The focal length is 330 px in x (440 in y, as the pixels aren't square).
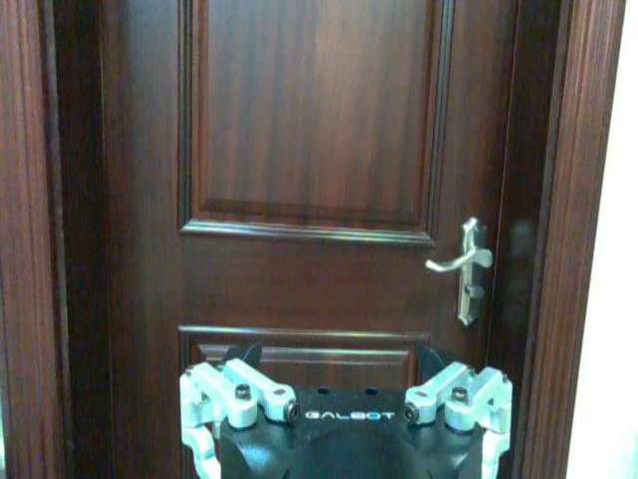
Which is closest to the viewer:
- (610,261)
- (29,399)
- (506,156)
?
(29,399)

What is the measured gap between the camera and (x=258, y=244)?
51.3 centimetres

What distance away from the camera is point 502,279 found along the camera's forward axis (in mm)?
537

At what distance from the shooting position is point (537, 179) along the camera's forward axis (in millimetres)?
466

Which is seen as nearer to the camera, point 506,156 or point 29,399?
point 29,399

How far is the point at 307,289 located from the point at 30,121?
0.385 m

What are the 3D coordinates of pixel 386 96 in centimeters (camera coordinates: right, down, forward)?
(10.0, -17.2, 50.5)

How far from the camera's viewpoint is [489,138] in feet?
1.738

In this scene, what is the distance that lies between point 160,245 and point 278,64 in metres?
0.273

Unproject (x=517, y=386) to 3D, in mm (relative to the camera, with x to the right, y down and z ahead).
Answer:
(302, 165, 496)

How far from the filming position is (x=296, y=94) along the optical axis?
1.604 feet

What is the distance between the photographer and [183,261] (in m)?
0.502

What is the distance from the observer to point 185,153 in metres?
0.485

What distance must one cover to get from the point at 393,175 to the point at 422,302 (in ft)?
0.565

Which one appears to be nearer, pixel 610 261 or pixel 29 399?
pixel 29 399

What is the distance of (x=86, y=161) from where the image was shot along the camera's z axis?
1.421 ft

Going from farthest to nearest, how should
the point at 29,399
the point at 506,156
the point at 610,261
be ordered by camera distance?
the point at 506,156 → the point at 610,261 → the point at 29,399

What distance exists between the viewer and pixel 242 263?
51.4cm

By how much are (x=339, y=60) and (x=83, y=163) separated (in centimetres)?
37.1

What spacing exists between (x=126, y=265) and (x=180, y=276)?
3.17 inches

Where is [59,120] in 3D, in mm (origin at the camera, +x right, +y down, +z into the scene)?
(-313, -110, 384)

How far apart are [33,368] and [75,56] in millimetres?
295
